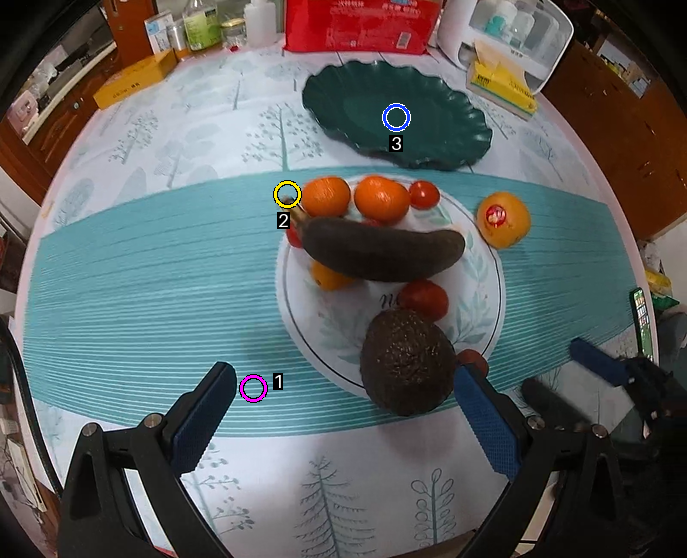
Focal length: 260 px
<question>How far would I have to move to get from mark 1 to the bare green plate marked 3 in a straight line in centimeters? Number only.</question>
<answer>32.5</answer>
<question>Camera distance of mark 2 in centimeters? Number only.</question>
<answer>22.6</answer>
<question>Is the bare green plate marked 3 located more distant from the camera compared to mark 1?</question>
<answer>yep</answer>
